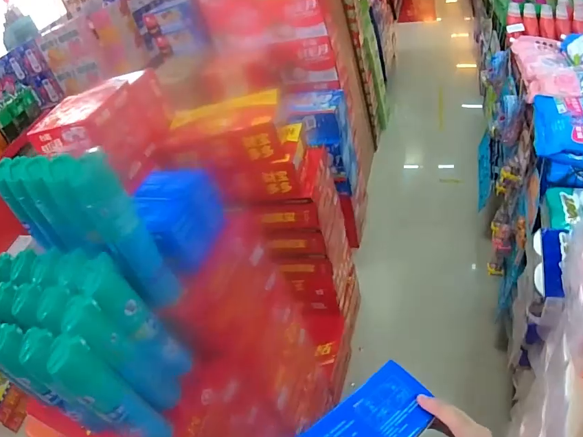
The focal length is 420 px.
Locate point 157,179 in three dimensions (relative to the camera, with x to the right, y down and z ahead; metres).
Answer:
(-0.243, -0.073, 0.744)

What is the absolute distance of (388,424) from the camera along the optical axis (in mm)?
327

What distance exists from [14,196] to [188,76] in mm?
1105

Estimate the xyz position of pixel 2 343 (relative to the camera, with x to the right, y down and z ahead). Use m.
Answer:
(-0.416, 0.179, 0.487)

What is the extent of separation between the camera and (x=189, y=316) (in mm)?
684

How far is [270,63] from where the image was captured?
5.335 ft

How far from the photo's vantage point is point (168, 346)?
637mm

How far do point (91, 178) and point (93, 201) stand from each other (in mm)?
32

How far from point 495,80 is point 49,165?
6.043 feet

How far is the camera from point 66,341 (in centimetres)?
45.9

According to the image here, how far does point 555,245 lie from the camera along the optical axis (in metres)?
0.83

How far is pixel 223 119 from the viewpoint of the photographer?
1.09 m

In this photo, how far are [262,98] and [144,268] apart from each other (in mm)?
702

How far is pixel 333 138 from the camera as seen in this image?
1760mm

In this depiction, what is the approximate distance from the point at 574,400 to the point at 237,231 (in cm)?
68.4

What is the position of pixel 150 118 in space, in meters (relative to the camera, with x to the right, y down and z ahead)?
(-0.384, -0.279, 1.097)

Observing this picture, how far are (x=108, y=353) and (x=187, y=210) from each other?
0.917 ft

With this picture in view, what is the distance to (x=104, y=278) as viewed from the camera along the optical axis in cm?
53.6
